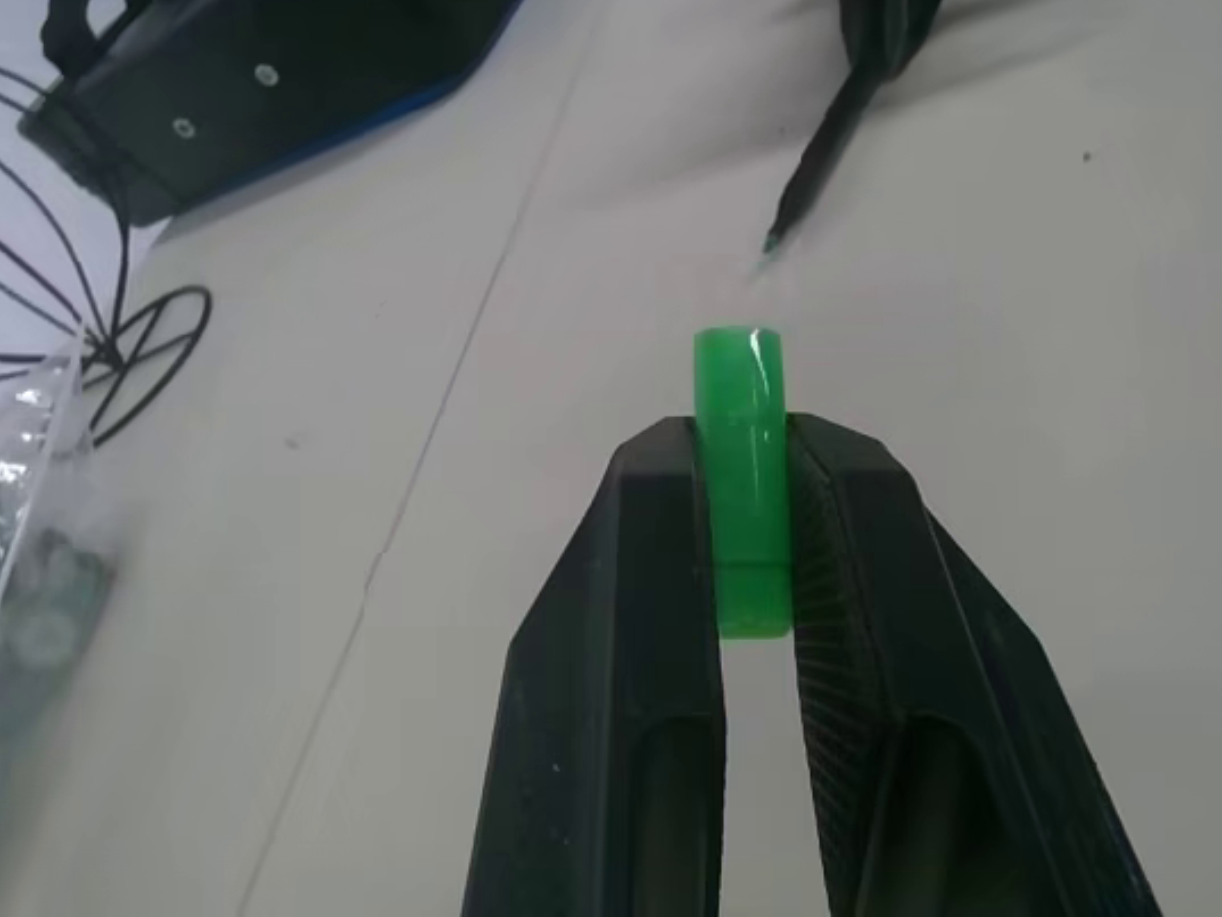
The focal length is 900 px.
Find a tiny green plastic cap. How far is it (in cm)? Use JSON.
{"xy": [738, 358], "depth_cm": 9.4}
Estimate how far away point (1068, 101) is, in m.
0.255
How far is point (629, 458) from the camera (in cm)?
8.5
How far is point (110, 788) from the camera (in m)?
0.298
